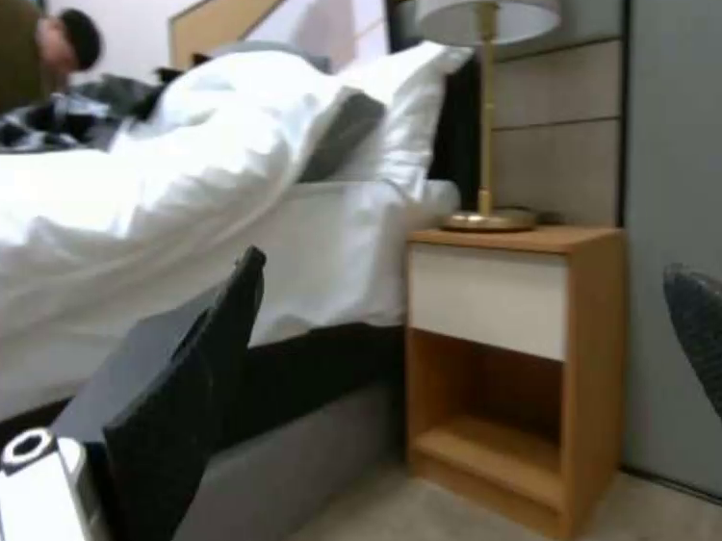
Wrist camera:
The nightstand measures 0.461 meters across.
The nightstand appears at a camera distance of 0.849 meters.
